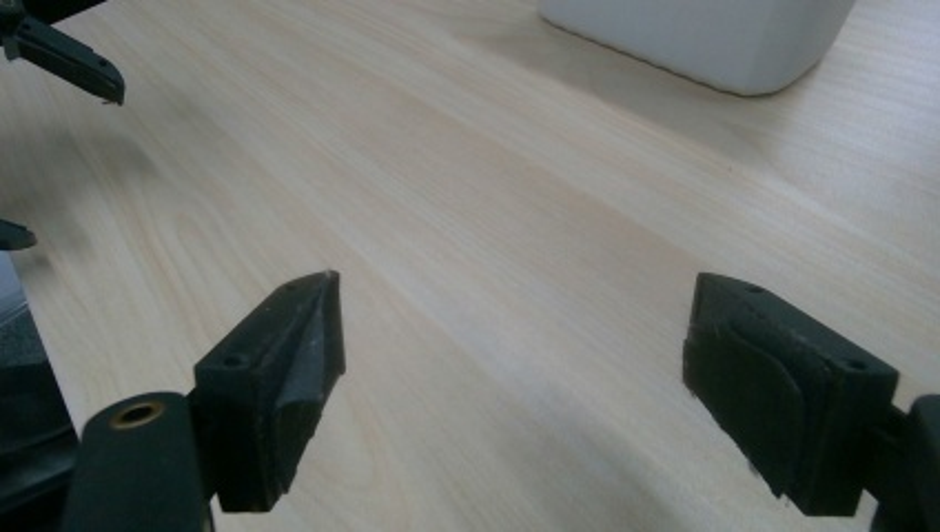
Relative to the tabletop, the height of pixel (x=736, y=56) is 0.021 metres.
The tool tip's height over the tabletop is 0.050 metres.
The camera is 0.146 metres above the tabletop.
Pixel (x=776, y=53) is 0.024 metres above the tabletop.
